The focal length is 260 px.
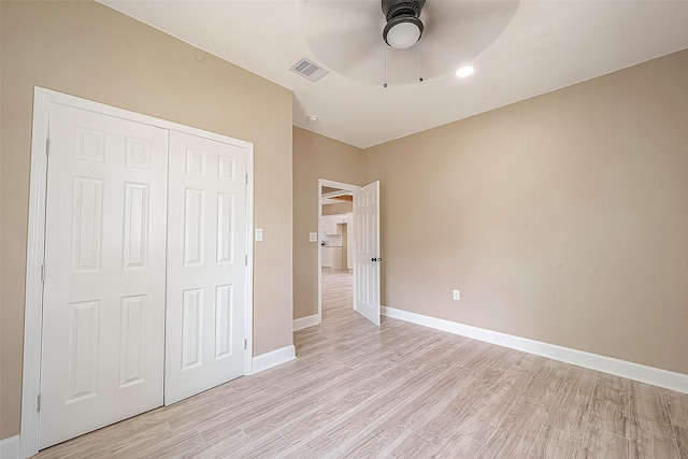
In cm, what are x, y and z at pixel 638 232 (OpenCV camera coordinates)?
(260, 3, 228)

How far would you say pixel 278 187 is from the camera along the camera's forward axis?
262 centimetres

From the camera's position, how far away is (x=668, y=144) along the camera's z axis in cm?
217

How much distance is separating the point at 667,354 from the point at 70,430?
14.5 ft

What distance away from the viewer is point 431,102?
295 centimetres

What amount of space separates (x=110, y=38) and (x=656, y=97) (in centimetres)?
429

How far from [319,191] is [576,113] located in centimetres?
306

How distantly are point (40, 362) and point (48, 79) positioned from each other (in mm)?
1679

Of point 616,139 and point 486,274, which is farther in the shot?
point 486,274

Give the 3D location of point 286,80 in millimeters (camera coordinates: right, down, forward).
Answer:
(-567, -1474, 2539)

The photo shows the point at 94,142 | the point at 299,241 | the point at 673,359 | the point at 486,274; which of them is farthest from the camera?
the point at 299,241

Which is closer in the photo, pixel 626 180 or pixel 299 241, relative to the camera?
pixel 626 180

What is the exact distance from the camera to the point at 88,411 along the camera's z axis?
64.5 inches

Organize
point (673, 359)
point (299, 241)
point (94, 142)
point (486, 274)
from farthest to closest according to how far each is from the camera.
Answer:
point (299, 241)
point (486, 274)
point (673, 359)
point (94, 142)

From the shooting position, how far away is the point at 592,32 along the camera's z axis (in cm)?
193

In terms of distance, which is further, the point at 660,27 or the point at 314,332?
the point at 314,332

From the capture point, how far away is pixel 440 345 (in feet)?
9.87

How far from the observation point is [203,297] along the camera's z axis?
2.12 m

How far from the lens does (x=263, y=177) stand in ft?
8.18

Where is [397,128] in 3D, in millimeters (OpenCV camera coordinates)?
(763, -1450, 3691)

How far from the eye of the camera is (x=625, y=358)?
2.31 m

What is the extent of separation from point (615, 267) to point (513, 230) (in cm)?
87

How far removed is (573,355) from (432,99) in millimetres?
3010
